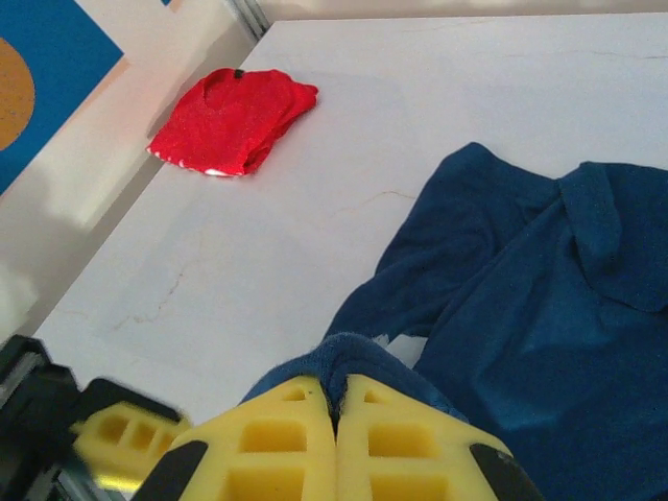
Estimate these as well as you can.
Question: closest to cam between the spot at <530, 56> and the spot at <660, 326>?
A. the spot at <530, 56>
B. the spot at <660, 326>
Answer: B

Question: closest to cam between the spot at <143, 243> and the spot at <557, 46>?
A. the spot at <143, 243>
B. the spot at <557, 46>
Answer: B

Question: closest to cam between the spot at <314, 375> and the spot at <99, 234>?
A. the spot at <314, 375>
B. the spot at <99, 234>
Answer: A

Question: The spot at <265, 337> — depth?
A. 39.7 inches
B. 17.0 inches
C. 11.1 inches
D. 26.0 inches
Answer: B

